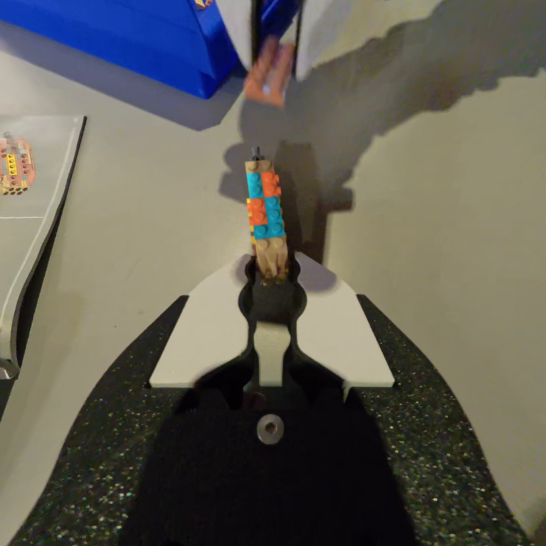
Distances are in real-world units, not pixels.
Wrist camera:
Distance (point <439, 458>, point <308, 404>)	9.3 cm
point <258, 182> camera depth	12.8 cm
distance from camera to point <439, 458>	4.8 cm
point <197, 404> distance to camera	6.5 cm
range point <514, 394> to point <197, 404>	18.2 cm
